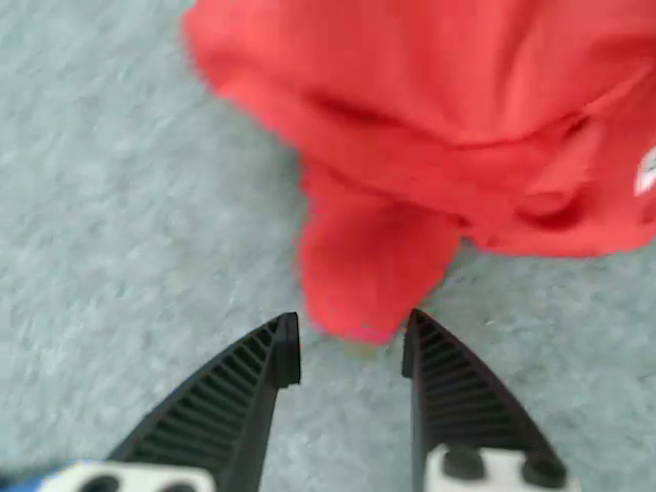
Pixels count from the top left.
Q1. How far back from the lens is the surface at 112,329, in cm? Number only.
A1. 24.4

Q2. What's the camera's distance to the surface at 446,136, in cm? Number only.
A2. 18.4

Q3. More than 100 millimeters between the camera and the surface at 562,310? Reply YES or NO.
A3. YES

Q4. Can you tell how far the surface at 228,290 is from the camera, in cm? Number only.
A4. 23.3

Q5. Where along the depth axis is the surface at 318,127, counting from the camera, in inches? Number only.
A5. 7.6

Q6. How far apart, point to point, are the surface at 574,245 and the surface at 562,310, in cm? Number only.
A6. 3.3

